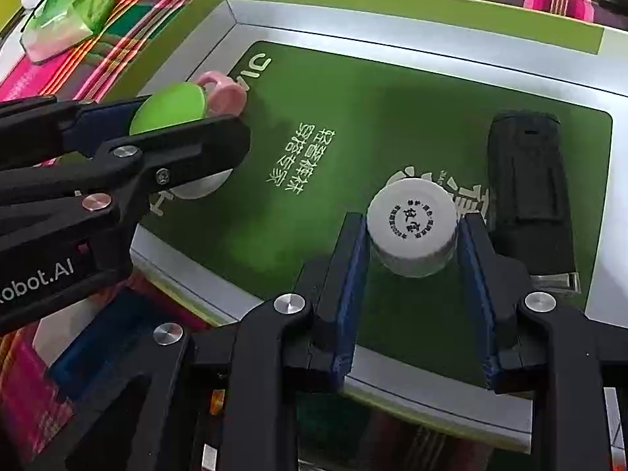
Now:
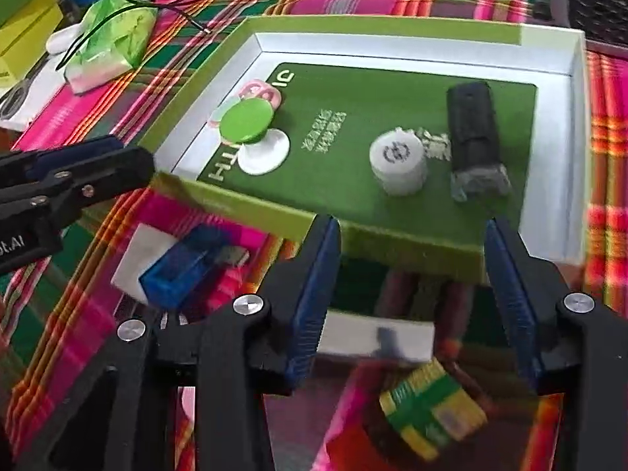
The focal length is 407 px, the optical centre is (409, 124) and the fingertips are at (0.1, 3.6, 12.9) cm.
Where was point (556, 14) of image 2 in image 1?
out of view
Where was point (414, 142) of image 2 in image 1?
[441, 204]
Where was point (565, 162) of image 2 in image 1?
out of view
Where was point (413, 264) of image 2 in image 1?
[408, 413]
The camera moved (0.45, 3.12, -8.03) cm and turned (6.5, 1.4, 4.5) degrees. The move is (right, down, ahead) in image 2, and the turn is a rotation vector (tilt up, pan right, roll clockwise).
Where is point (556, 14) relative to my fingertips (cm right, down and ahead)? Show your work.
Match in image 1: out of view, so can't triangulate
Depth ≈ 25.3 cm
Right of the camera ≈ 9.9 cm
Down from the camera ≈ -7.4 cm
From the fingertips = (right, down, depth) − fingertips = (9.9, -7.4, 25.3) − (0.1, 3.6, 12.9) = (9.8, -11.0, 12.4) cm
Is that point where the fingertips would close? no
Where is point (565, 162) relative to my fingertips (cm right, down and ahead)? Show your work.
Match in image 1: out of view, so can't triangulate
Depth ≈ 19.8 cm
Right of the camera ≈ 8.1 cm
Down from the camera ≈ 2.0 cm
From the fingertips = (right, down, depth) − fingertips = (8.1, 2.0, 19.8) − (0.1, 3.6, 12.9) = (8.0, -1.6, 6.9) cm
Is that point where the fingertips would close? no
